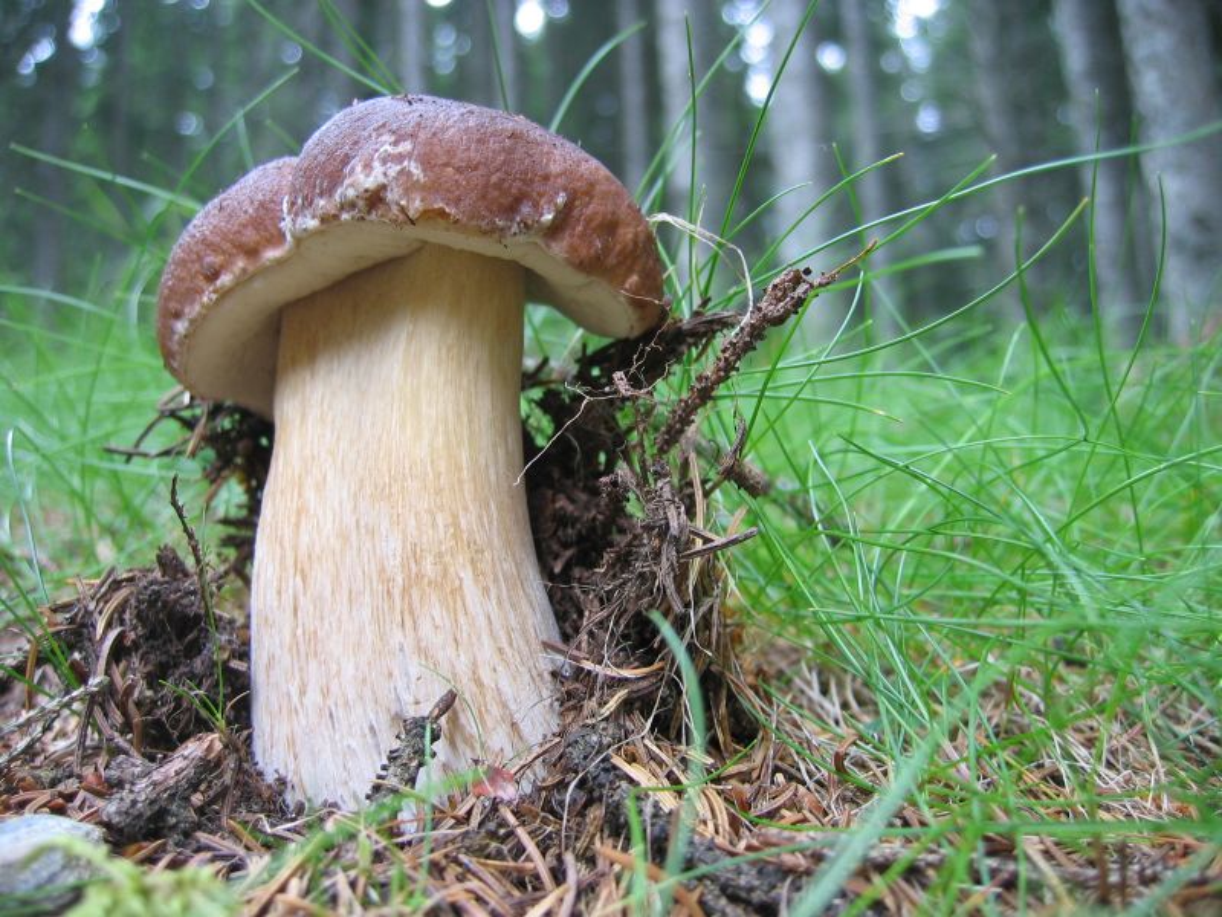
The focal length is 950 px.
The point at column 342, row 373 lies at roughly 0.209 m from the camera.
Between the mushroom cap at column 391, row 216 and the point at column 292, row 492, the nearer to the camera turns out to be the mushroom cap at column 391, row 216.
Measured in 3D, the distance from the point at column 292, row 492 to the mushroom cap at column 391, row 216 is 0.069 m.
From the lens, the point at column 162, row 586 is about 0.211 m away.
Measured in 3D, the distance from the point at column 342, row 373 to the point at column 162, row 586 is 0.062 m.
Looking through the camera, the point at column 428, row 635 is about 0.192 m away.
